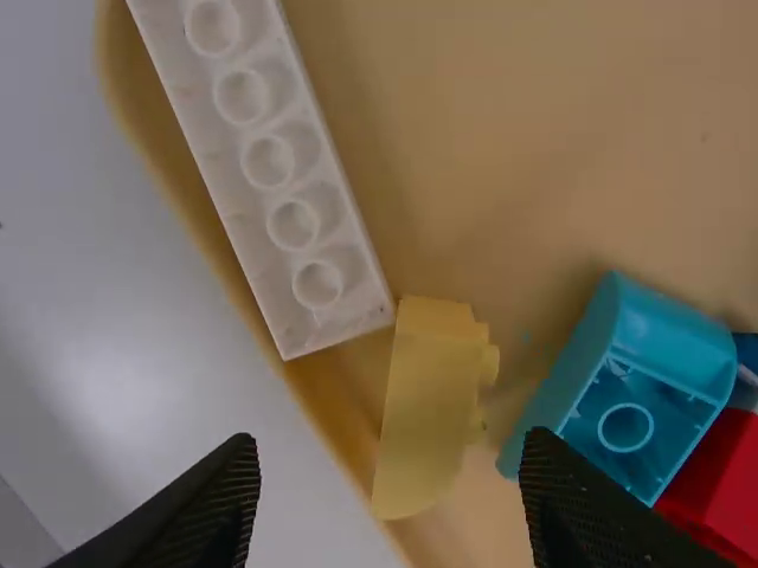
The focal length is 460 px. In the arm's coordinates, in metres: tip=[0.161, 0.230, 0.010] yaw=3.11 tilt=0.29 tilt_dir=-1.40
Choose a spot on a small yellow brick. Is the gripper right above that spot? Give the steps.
Small yellow brick: at (428, 404)
Spot straight below the gripper: (395, 424)
Error right in the picture ≈ 0.008 m
Error up in the picture ≈ 0.005 m
Picture right, in the arm's axes = (cos(yaw), sin(yaw)) = (cos(3.11), sin(3.11)) = (-1.000, 0.032)
Picture up, in the arm's axes = (-sin(yaw), cos(yaw)) = (-0.032, -1.000)
Move = error right × picture right + error up × picture up = 0.008 × (-1.000, 0.032) + 0.005 × (-0.032, -1.000) = (-0.008, -0.005) m
Goal = tip + move = (0.161, 0.230) + (-0.008, -0.005) = (0.153, 0.225) m
Distance to move = √((-0.008)² + (-0.005)²) = 0.009 m
Lined up (within 0.02 m)? 0.009 < 0.02, so yes
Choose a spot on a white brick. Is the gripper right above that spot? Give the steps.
White brick: at (263, 159)
Spot straight below the gripper: (395, 424)
Error right in the picture ≈ -0.033 m
Error up in the picture ≈ 0.063 m
Picture right, in the arm's axes = (cos(yaw), sin(yaw)) = (cos(3.11), sin(3.11)) = (-1.000, 0.032)
Picture up, in the arm's axes = (-sin(yaw), cos(yaw)) = (-0.032, -1.000)
Move = error right × picture right + error up × picture up = -0.033 × (-1.000, 0.032) + 0.063 × (-0.032, -1.000) = (0.031, -0.064) m
Goal = tip + move = (0.161, 0.230) + (0.031, -0.064) = (0.192, 0.166) m
Distance to move = √(0.031² + (-0.064)²) = 0.071 m
Lined up (within 0.02 m)? 0.071 ≥ 0.02, so no
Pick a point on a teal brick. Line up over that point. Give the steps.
Teal brick: at (628, 391)
Spot straight below the gripper: (395, 424)
Error right in the picture ≈ 0.056 m
Error up in the picture ≈ 0.006 m
Picture right, in the arm's axes = (cos(yaw), sin(yaw)) = (cos(3.11), sin(3.11)) = (-1.000, 0.032)
Picture up, in the arm's axes = (-sin(yaw), cos(yaw)) = (-0.032, -1.000)
Move = error right × picture right + error up × picture up = 0.056 × (-1.000, 0.032) + 0.006 × (-0.032, -1.000) = (-0.056, -0.004) m
Goal = tip + move = (0.161, 0.230) + (-0.056, -0.004) = (0.105, 0.226) m
Distance to move = √((-0.056)² + (-0.004)²) = 0.056 m
Already lined up (within 0.02 m)? 0.056 ≥ 0.02, so no
